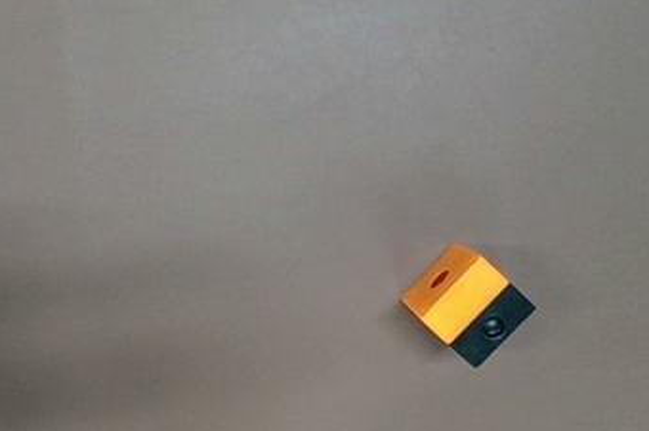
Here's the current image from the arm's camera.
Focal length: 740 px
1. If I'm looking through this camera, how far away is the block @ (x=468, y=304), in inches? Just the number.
23
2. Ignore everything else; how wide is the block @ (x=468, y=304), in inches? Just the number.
3
